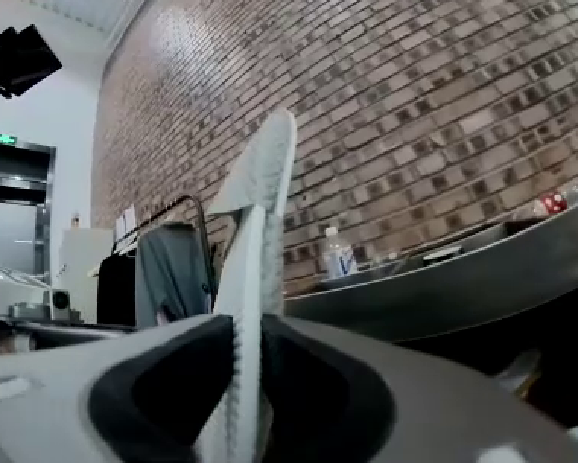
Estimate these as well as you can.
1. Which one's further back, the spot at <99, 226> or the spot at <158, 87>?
the spot at <99, 226>
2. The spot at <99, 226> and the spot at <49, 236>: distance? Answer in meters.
0.75 m
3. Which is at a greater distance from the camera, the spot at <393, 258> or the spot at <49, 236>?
the spot at <49, 236>
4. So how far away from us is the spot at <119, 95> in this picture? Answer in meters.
2.07 m
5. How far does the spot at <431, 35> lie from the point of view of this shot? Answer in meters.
0.60 m
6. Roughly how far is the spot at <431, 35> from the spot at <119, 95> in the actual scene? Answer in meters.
3.16 m
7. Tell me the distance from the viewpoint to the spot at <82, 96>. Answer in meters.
2.44 m
